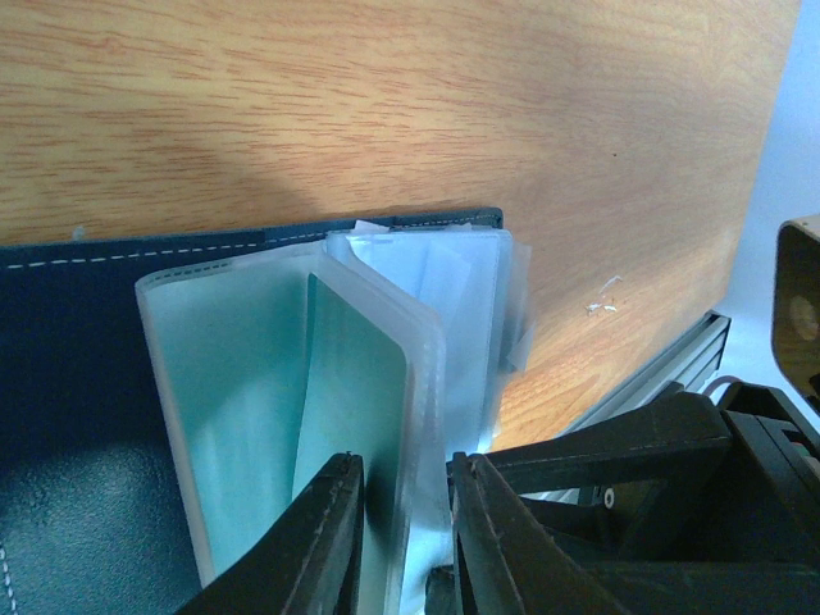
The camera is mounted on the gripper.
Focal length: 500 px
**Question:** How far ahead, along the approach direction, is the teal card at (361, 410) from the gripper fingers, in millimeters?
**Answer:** Around 7 millimeters to go.

